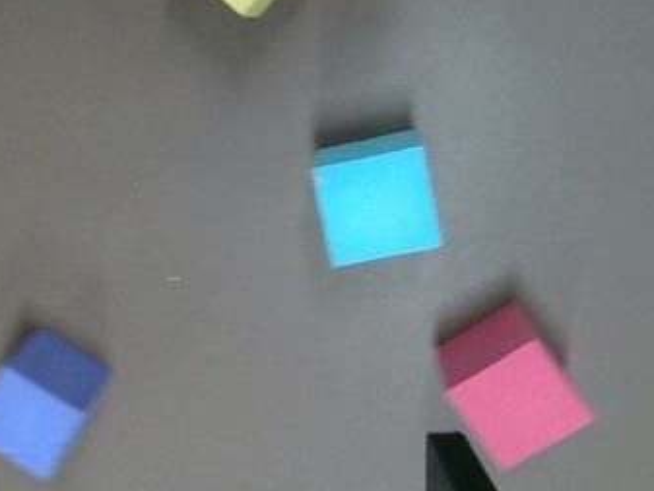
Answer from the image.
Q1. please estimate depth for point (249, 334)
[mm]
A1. 503 mm from the camera.

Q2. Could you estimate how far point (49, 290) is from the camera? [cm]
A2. I'd estimate 50.1 cm.

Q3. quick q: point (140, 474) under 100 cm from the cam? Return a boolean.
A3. True

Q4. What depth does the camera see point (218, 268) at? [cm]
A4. 49.0 cm.

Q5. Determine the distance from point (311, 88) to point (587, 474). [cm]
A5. That's roughly 30.8 cm.

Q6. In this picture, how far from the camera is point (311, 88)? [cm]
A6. Looks like 45.4 cm.

